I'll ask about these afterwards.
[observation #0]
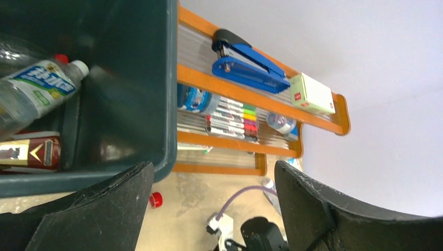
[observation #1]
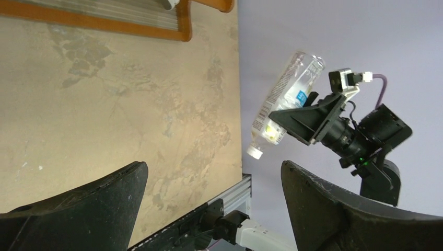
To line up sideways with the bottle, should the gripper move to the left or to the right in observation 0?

left

